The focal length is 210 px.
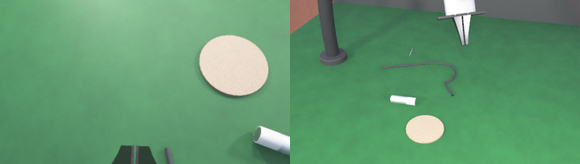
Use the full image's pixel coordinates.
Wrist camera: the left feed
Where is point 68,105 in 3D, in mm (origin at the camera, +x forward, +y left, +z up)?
(300, 109, -33)

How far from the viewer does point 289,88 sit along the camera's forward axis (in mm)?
302

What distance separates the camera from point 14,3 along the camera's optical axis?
1.207 feet

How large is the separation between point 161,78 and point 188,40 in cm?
7.7

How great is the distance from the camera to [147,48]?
32.9cm

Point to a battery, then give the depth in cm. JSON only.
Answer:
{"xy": [289, 146], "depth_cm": 25.6}

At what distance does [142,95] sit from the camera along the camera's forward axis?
30.3 cm

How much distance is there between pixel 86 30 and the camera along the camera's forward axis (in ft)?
1.13

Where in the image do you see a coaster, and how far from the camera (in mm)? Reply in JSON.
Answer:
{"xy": [233, 65], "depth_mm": 311}

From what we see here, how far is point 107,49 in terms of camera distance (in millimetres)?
330

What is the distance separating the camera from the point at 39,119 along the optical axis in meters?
0.29

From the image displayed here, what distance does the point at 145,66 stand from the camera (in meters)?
0.32

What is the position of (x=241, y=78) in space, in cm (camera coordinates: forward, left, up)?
(30.4, -13.5, 0.6)
